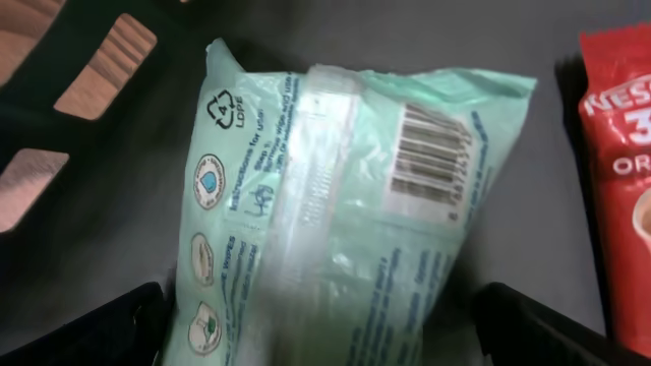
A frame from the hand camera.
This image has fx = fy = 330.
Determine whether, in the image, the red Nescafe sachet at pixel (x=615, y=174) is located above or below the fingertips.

Above.

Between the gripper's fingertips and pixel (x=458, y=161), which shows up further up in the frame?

Pixel (x=458, y=161).

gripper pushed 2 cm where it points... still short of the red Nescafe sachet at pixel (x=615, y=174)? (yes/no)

No.

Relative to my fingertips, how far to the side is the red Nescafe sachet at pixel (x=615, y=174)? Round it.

Right by 8 cm.

